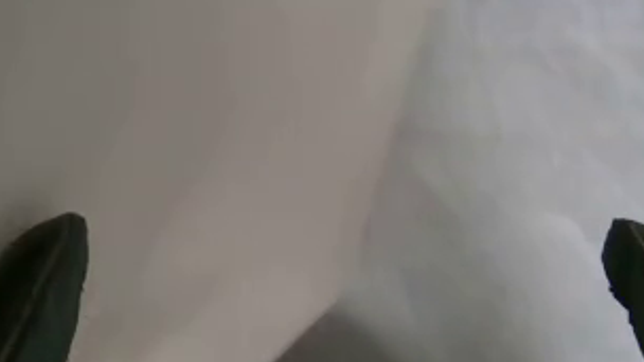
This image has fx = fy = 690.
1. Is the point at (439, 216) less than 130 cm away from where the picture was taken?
Yes.
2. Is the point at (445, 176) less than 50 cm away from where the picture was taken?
No.
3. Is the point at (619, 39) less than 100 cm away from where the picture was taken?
Yes.
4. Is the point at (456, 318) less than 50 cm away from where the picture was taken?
No.
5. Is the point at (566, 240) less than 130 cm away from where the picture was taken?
Yes.
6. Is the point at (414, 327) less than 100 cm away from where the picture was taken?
Yes.
